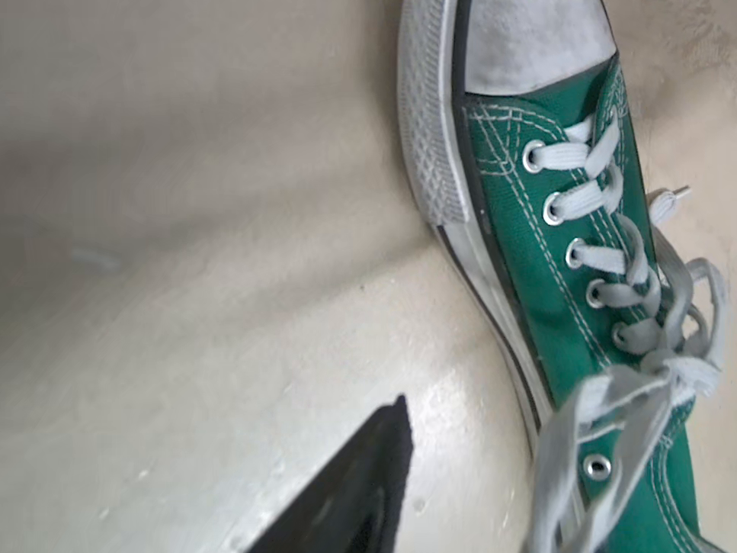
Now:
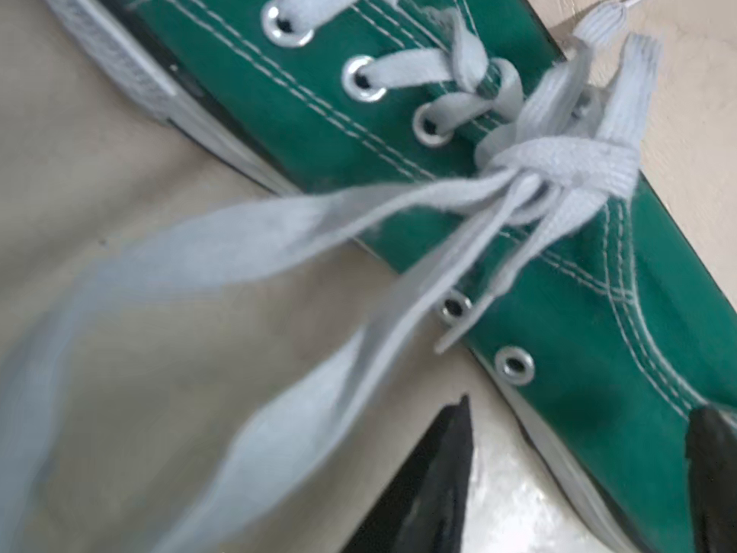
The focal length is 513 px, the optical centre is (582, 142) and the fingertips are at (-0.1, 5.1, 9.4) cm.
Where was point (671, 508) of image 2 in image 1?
out of view
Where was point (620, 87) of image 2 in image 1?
[719, 324]
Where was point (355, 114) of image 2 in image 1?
[565, 274]
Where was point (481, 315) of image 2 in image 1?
[601, 434]
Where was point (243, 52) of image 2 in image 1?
[531, 223]
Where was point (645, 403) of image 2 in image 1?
[654, 513]
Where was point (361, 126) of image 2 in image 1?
[565, 283]
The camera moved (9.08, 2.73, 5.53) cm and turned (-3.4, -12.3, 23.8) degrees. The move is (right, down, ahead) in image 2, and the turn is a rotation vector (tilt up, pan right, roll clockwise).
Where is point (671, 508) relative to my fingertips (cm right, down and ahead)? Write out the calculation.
Same point in image 1: out of view, so can't triangulate
Depth by eye ~ 11.2 cm
Right of the camera ~ 2.0 cm
Down from the camera ~ 7.5 cm
From the fingertips = (right, down, depth) - fingertips = (2.0, 7.5, 11.2) - (-0.1, 5.1, 9.4) = (2.1, 2.4, 1.8) cm
Would closing now pinch that exact spot? no
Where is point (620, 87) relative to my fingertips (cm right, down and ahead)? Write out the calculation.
Same point in image 1: (719, 324)
Lens distortion: small
With the camera's turn undone = (719, 324) rotated by (3.4, 12.3, -23.8) degrees = (903, 208)
Shift in x = 903 - 620 = 283 px
Pixels from centre = 903 - 582 = 321 px
Depth = (focal length * move right - pixels from centre * move ahead) / shift = (513 * 9.08 - 321 * 5.53) / 283 = (4658.04 - 1775.13) / 283 = 2882.91 / 283 = 10.2 cm
Right of the camera = (x - centre x) * depth / focal length = (620 - 582) * 10.2 / 513 = 0.8 cm
Down from the camera = (y - centre y) * depth / focal length = (87 - 142) * 10.2 / 513 = -1.1 cm
From the fingertips = (right, down, depth) - fingertips = (0.8, -1.1, 10.2) - (-0.1, 5.1, 9.4) = (0.9, -6.2, 0.8) cm
Would closing now pinch that exact spot? no
